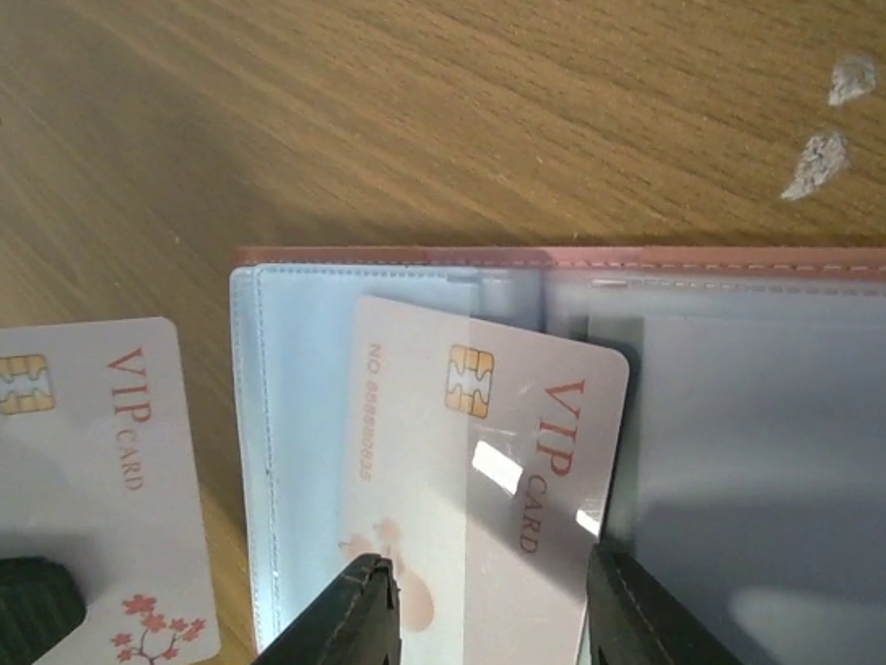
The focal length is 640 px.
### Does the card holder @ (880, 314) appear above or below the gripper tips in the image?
above

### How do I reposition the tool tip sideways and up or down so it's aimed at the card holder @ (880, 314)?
4.6 cm to the right / 4.5 cm up

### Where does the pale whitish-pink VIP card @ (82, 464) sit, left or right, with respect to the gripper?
left

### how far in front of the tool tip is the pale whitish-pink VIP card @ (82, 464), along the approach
3.3 cm

